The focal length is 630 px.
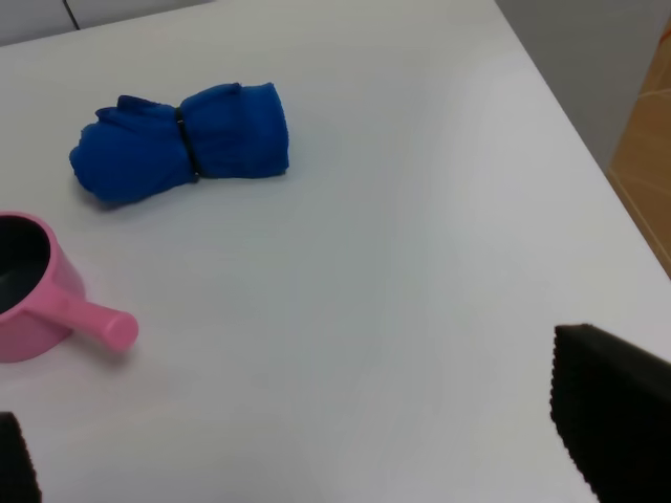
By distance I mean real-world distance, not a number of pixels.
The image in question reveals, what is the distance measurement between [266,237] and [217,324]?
69mm

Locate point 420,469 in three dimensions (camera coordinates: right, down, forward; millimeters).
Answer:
(42, 104, 308)

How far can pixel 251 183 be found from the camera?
441 millimetres

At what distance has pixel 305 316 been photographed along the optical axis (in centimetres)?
36.6

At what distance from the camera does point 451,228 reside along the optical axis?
398mm

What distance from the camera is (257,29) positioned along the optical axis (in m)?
0.562

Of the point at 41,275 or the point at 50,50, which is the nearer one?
the point at 41,275

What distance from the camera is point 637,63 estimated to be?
811mm

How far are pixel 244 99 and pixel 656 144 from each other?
132.9 centimetres

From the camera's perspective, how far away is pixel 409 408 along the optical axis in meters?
0.328

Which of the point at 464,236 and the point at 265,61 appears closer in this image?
the point at 464,236

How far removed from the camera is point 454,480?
304 millimetres

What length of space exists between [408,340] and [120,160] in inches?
8.53

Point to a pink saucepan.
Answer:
[33,288]

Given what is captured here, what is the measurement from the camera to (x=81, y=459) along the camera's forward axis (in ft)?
1.070

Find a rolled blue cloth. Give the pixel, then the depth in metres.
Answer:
[182,143], 0.427 metres

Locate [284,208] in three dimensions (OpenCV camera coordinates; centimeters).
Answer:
(-3.3, -3.1, 42.1)

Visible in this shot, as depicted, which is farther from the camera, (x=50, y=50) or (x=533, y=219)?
(x=50, y=50)

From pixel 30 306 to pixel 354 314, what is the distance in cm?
17.4
